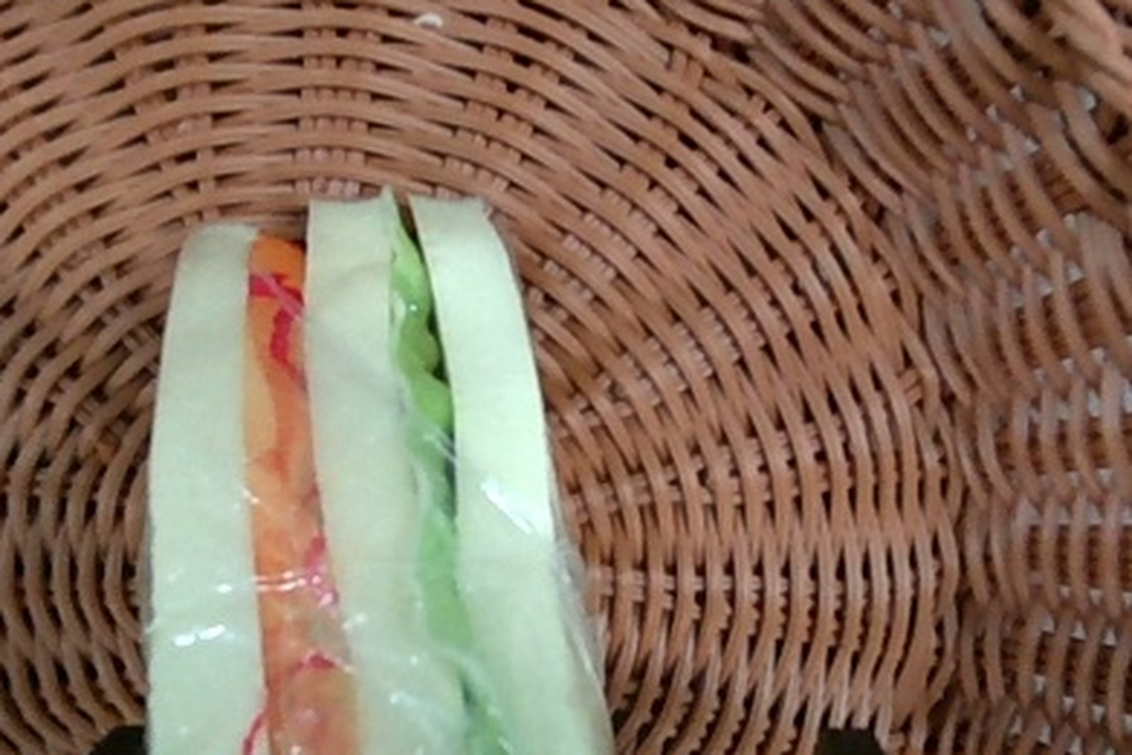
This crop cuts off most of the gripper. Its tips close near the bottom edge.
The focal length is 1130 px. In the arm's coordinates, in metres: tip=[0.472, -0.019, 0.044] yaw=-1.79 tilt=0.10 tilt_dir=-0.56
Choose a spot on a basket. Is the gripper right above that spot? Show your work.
Basket: pixel (864, 154)
Going straight down, the gripper lands at: (503, 753)
Gap right in the image: about 0.058 m
Gap up in the image: about 0.089 m
Image right, in the arm's axes = (cos(yaw), sin(yaw)) = (cos(-1.79), sin(-1.79)) = (-0.217, -0.976)
Image up, in the arm's axes = (-sin(yaw), cos(yaw)) = (0.976, -0.217)
Move = gap right * image right + gap up * image up = 0.058 * (-0.217, -0.976) + 0.089 * (0.976, -0.217) = (0.074, -0.076) m
Goal = tip + move = (0.472, -0.019) + (0.074, -0.076) = (0.546, -0.095) m
Distance to move = sqrt(0.074^2 + (-0.076)^2) = 0.106 m
Lined up (within 0.02 m)? 0.106 >= 0.02, so no
